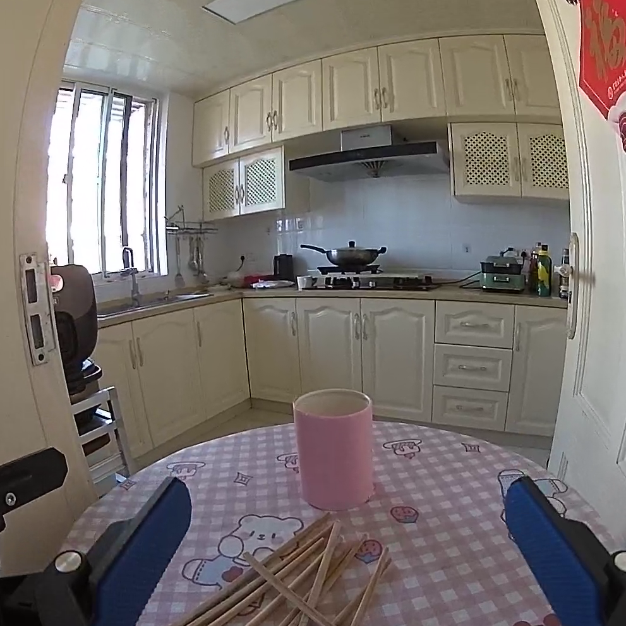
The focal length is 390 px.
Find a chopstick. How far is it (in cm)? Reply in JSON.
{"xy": [315, 615], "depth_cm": 23.6}
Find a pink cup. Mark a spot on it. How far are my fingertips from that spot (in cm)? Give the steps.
Where the fingertips would meet: at (350, 477), depth: about 12.9 cm
Pink cup: at (333, 421), depth: about 36.1 cm
Forward = object depth - fingertip depth = 36.1 - 12.9 = 23.2 cm
Right of the fingertips: about -1.4 cm
Down from the fingertips: about 1.2 cm
Distance = sqrt(forward^2 + right^2 + down^2) = sqrt(23.2^2 + (-1.4)^2 + 1.2^2) = 23.3 cm
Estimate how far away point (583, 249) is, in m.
0.717
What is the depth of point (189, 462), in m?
0.486
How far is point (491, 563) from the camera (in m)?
0.295
